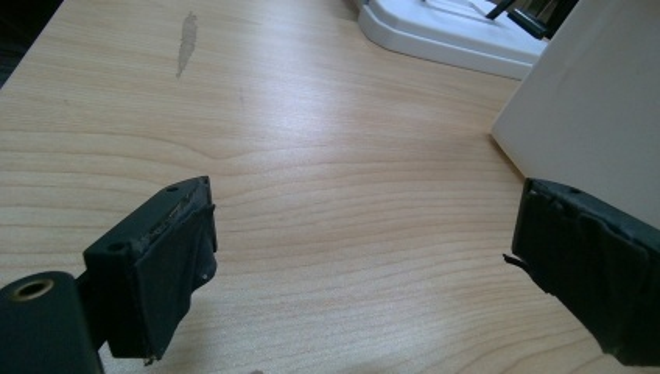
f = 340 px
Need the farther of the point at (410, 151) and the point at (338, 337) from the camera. My answer is the point at (410, 151).
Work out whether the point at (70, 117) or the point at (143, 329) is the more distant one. the point at (70, 117)
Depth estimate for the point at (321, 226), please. Close to 0.149 m.
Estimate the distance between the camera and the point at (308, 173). 0.170 m, roughly.
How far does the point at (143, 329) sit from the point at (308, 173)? About 0.117 m apart.
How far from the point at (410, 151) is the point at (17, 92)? About 0.201 m apart.
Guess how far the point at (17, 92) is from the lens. 0.152 m, roughly.
